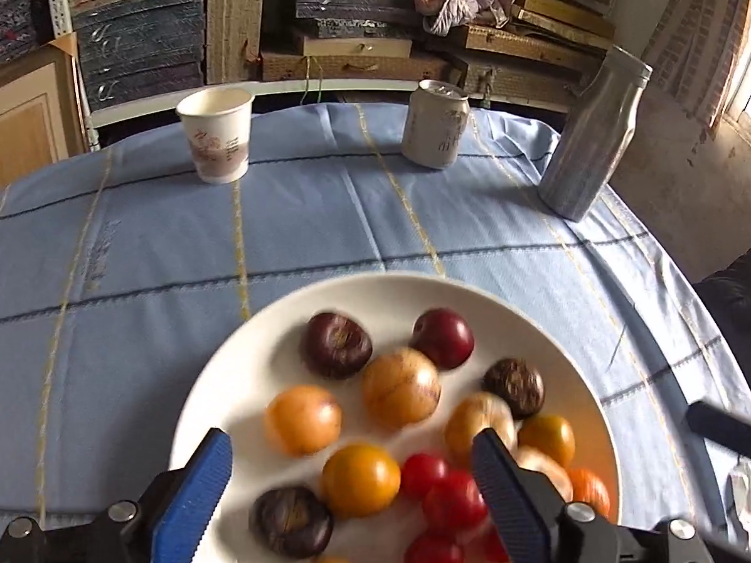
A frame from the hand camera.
Does the tall silver bottle at <592, 136> sit sideways between the yellow striped fruit at <401, 387> and the image's right edge? Answer: yes
By the rule that equal-sized things look smaller with distance, which of two equal-sized objects at these positions would seem smallest, the paper cup or the yellow striped fruit at <401, 387>? Answer: the paper cup
To tow the white plate at <231, 375> further from the centre of the photo, which side of it should the rope be tied to, right or left? Answer: left
After turning the image 90 degrees clockwise, is the yellow striped fruit at <401, 387> below or above the paper cup? Answer: below
Suppose the yellow striped fruit at <401, 387> and the tall silver bottle at <592, 136> were shifted, keeping their distances from the camera, so it looked straight through both. Which would be in front, the tall silver bottle at <592, 136> or the yellow striped fruit at <401, 387>? Answer: the yellow striped fruit
Sweeping a vertical line from the image's left edge toward its right, would it reach the paper cup before the tall silver bottle at <592, 136>? Answer: yes
